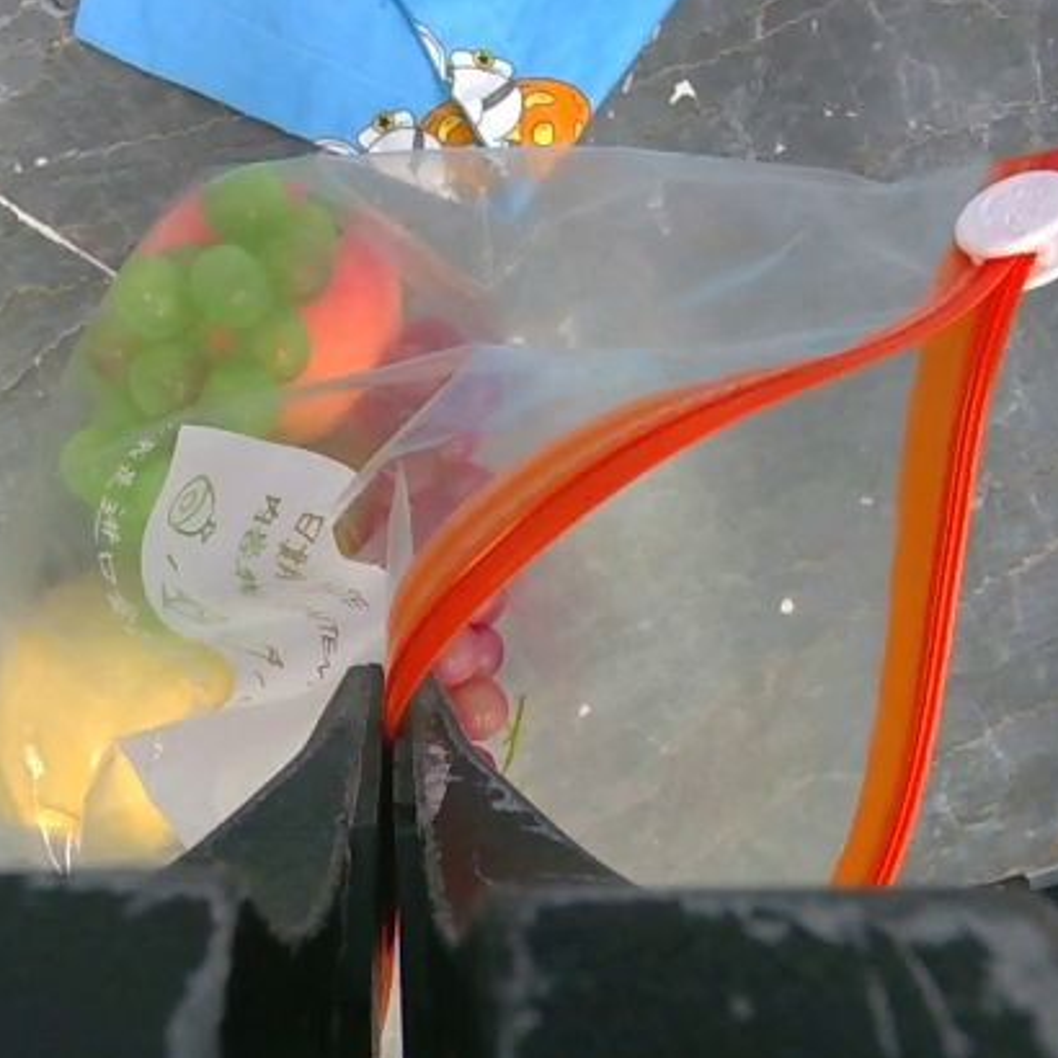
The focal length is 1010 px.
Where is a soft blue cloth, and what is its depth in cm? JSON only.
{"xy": [334, 37], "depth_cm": 32.5}
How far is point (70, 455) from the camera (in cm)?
31.3
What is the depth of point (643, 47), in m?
0.360
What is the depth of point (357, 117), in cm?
33.2
